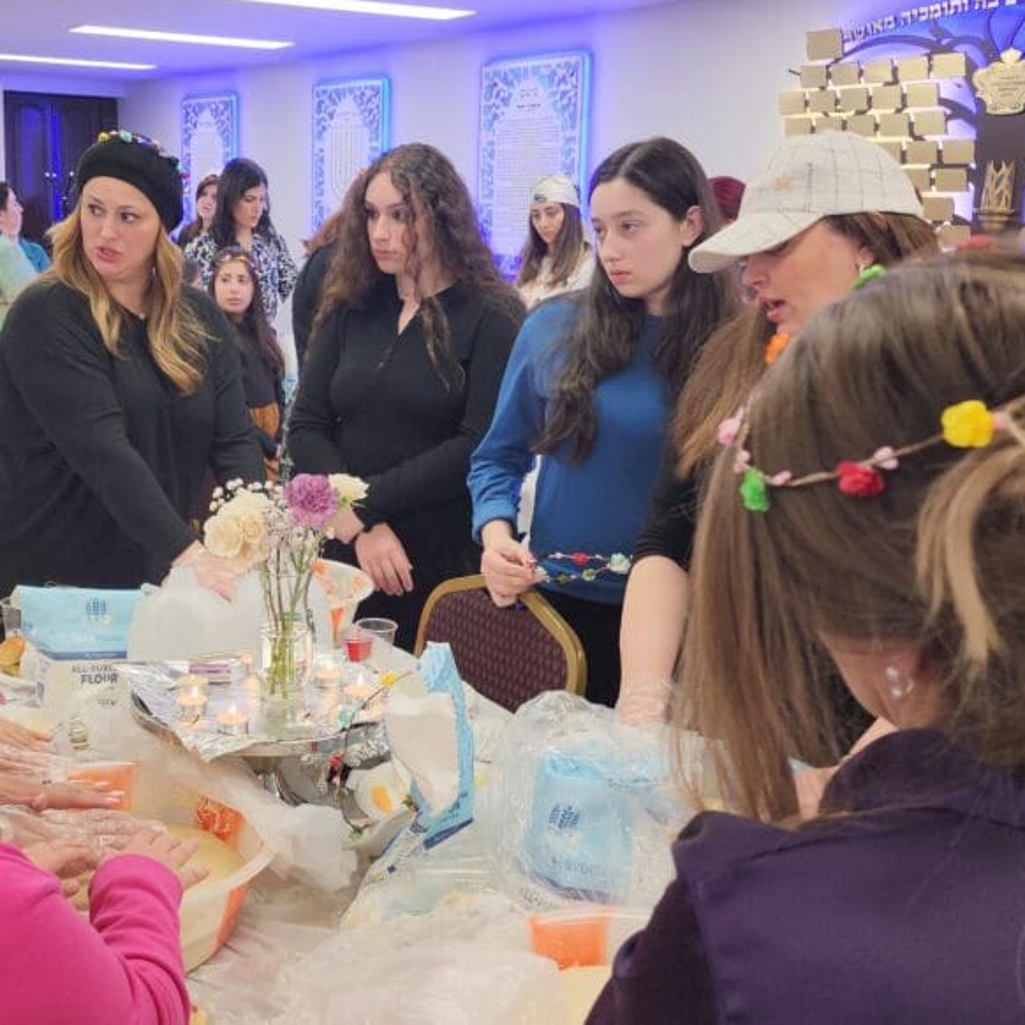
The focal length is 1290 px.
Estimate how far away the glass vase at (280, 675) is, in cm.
167.2
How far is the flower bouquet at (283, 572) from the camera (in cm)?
168.5
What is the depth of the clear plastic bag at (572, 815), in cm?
143.5
